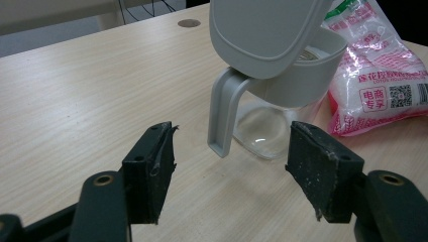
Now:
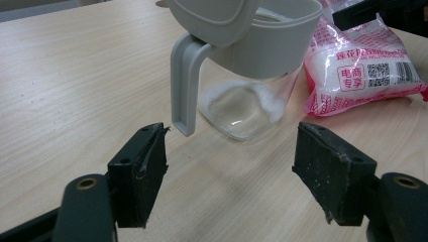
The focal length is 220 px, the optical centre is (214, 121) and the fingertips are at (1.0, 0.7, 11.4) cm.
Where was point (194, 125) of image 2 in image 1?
[229, 148]
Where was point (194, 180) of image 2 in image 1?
[229, 198]
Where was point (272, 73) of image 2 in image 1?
[301, 102]
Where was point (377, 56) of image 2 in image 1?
[398, 78]
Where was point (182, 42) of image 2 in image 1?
[223, 76]
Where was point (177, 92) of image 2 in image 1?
[215, 119]
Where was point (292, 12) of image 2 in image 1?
[324, 46]
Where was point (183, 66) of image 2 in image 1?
[222, 97]
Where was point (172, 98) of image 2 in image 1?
[209, 124]
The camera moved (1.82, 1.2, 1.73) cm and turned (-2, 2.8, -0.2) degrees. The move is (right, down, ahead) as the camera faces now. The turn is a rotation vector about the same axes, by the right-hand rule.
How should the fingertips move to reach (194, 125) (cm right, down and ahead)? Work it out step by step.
Match in image 1: (229, 148)
Lens distortion: small
Corrected for the turn = (229, 148) rotated by (2, -2.8, 0.2) degrees = (218, 140)
Shift in x = 218 - 194 = 24 px
Pixels from centre = 218 - 214 = 4 px
Depth = (focal length * move right - pixels from centre * move ahead) / shift = (220 * 1.82 - 4 * 1.73) / 24 = (400.4 - 6.92) / 24 = 393.48 / 24 = 16.4 cm
Right of the camera = (x - centre x) * depth / focal length = (194 - 214) * 16.4 / 220 = -1.5 cm
Down from the camera = (y - centre y) * depth / focal length = (125 - 121) * 16.4 / 220 = 0.3 cm
Offset = (right, down, depth) - fingertips = (-1.5, 0.3, 16.4) - (1.0, 0.7, 11.4) = (-2.5, -0.4, 5.0) cm
Would closing now pinch that exact spot? no
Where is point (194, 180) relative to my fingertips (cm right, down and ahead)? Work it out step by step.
Match in image 1: (229, 198)
Lens distortion: small
Corrected for the turn = (229, 198) rotated by (2, -2.8, 0.2) degrees = (218, 189)
Shift in x = 218 - 194 = 24 px
Pixels from centre = 218 - 214 = 4 px
Depth = (focal length * move right - pixels from centre * move ahead) / shift = (220 * 1.82 - 4 * 1.73) / 24 = (400.4 - 6.92) / 24 = 393.48 / 24 = 16.4 cm
Right of the camera = (x - centre x) * depth / focal length = (194 - 214) * 16.4 / 220 = -1.5 cm
Down from the camera = (y - centre y) * depth / focal length = (180 - 121) * 16.4 / 220 = 4.4 cm
Offset = (right, down, depth) - fingertips = (-1.5, 4.4, 16.4) - (1.0, 0.7, 11.4) = (-2.5, 3.7, 5.0) cm
Would closing now pinch that exact spot? no
